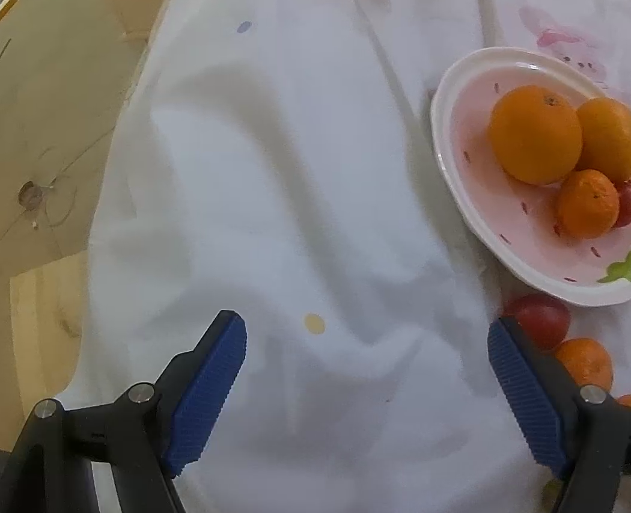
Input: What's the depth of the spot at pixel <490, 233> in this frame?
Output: 17.4 centimeters.
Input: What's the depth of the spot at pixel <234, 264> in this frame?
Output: 16.8 centimeters.
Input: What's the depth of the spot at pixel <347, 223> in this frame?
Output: 17.8 centimeters.
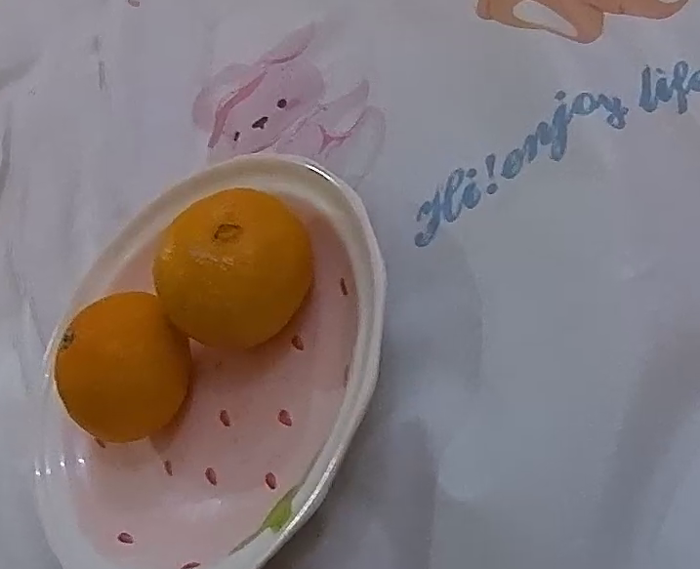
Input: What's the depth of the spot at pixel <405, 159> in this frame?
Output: 24.0 centimeters.
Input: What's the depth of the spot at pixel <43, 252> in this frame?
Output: 35.9 centimeters.
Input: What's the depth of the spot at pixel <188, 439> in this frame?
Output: 24.7 centimeters.
